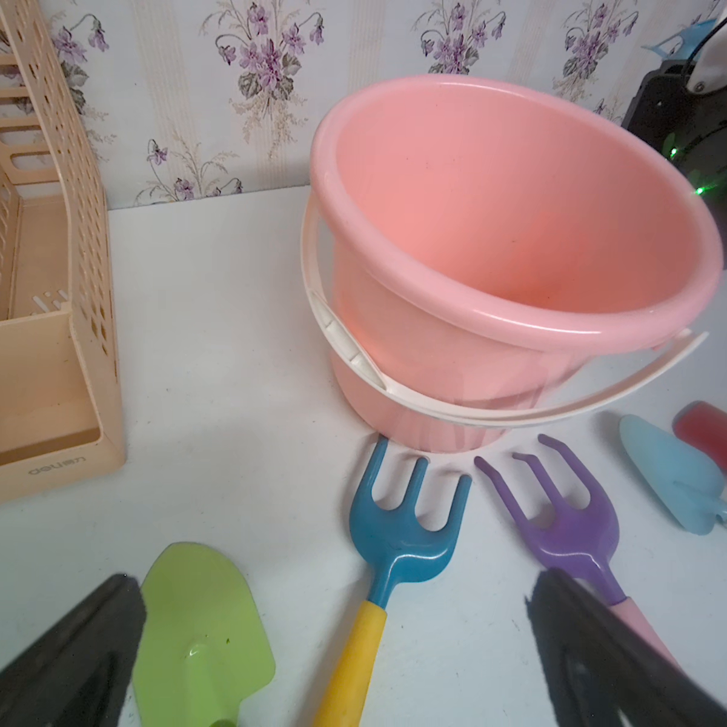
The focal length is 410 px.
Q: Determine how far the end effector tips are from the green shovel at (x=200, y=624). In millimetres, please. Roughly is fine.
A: 189 mm.
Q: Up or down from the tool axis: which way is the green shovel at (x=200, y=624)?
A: Down.
